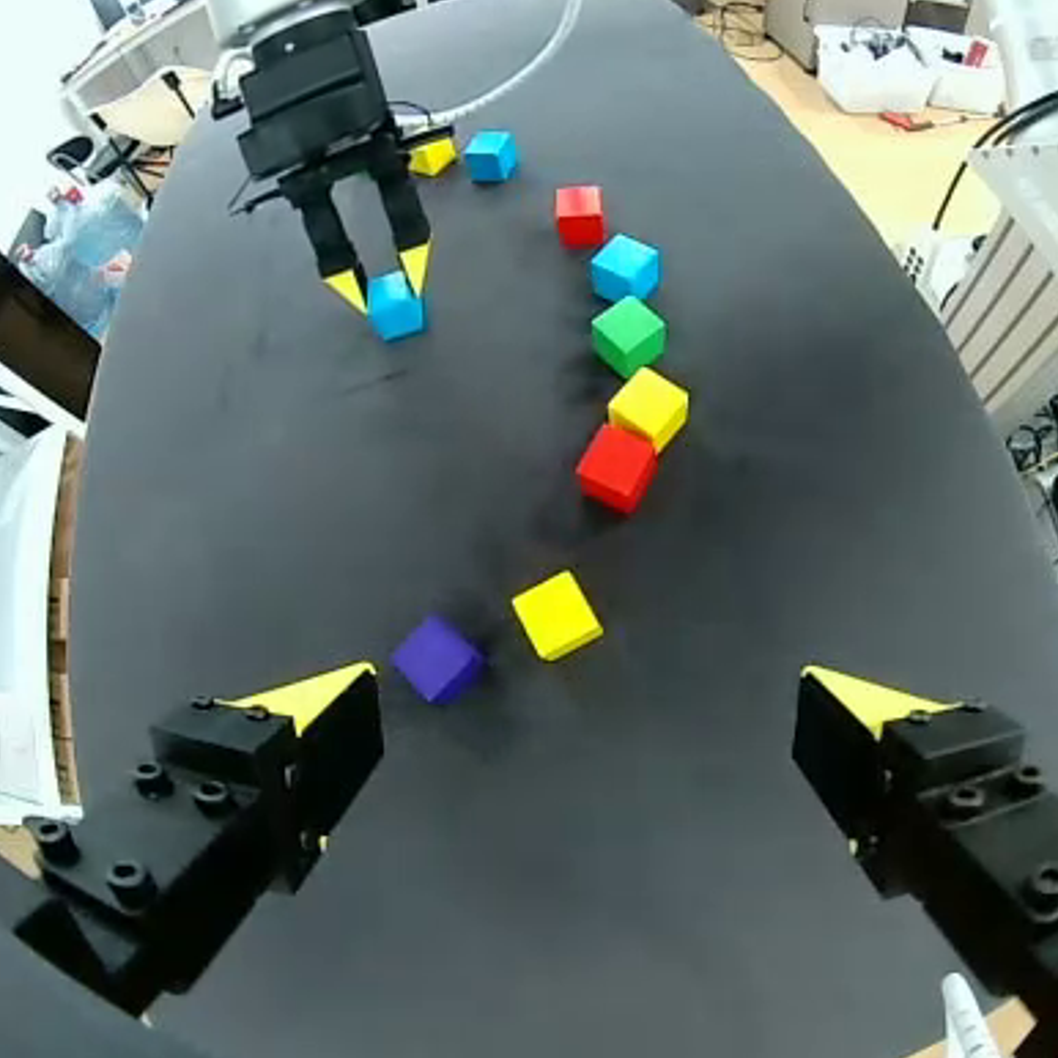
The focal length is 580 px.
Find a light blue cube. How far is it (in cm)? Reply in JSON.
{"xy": [629, 267], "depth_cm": 33.0}
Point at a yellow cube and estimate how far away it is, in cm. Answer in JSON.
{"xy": [555, 615], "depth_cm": 25.8}
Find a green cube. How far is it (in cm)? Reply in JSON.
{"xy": [629, 330], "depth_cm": 31.3}
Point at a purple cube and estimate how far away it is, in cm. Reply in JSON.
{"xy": [434, 656], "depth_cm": 25.4}
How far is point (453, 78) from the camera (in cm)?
50.6
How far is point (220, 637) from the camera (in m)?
0.29
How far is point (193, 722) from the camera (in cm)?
6.5
